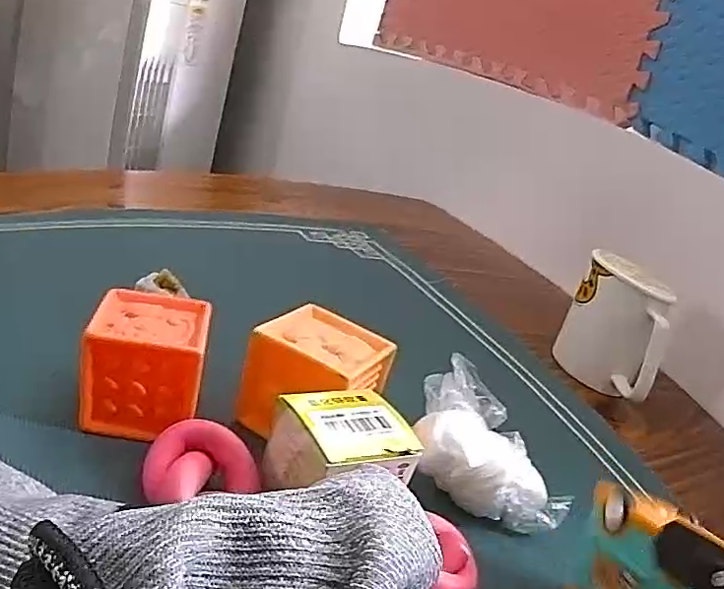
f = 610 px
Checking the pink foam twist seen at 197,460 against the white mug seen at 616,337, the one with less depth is the pink foam twist.
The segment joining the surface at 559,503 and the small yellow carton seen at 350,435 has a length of 14.9 centimeters.
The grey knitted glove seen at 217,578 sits 9.8 centimeters from the camera.
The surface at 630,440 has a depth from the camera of 43.1 centimeters.
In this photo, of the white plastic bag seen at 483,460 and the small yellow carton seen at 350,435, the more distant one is the white plastic bag.
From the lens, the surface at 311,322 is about 30.8 centimeters away.
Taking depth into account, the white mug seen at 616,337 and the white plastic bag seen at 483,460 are 25.8 centimeters apart.
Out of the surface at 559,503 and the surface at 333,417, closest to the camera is the surface at 333,417.
